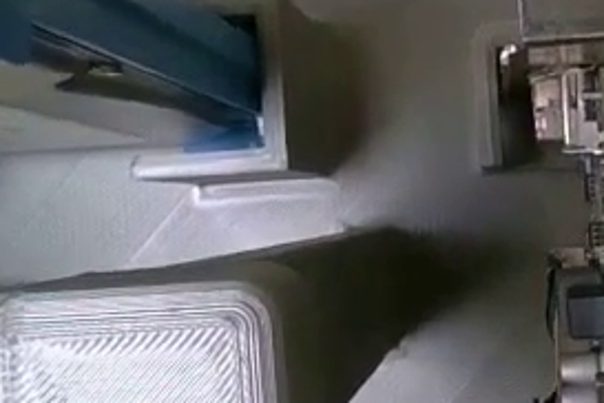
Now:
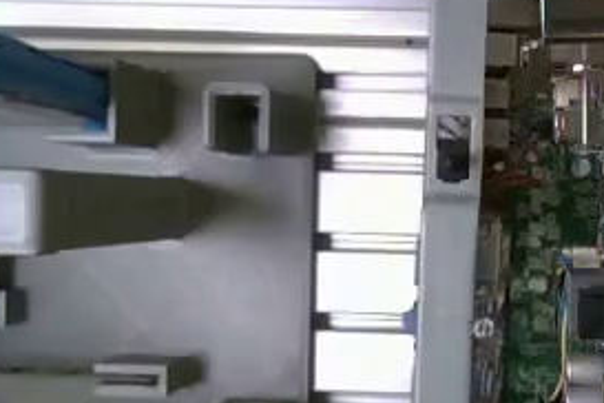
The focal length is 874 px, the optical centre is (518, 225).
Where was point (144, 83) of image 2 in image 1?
[310, 44]
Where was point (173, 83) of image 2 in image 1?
[352, 45]
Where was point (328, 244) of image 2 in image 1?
out of view
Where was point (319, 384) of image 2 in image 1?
out of view
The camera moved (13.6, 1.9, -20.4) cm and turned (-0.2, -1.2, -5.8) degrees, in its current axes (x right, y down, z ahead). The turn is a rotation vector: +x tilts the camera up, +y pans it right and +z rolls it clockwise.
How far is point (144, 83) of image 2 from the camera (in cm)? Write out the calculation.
Same point in image 1: (310, 44)
Lens distortion: small
With the camera's turn undone = (310, 44) rotated by (0.2, 1.2, 5.8) degrees = (348, 23)
Parallax in x = 348 − 144 = 204 px
Pixels from centre = 348 − 518 = -170 px
Depth = (focal length × move right − pixels from centre × move ahead) / parallax = (874 × 13.6 − (-170) × (-20.4)) / 204 = (11886.4 − 3468) / 204 = 8418.4 / 204 = 41.3 cm
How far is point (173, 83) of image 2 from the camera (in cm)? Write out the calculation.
Same point in image 1: (352, 45)
Lens distortion: small
With the camera's turn undone = (352, 45) rotated by (0.2, 1.2, 5.8) degrees = (390, 28)
Parallax in x = 390 − 173 = 217 px
Pixels from centre = 390 − 518 = -128 px
Depth = (focal length × move right − pixels from centre × move ahead) / parallax = (874 × 13.6 − (-128) × (-20.4)) / 217 = (11886.4 − 2611.2) / 217 = 9275.2 / 217 = 42.7 cm
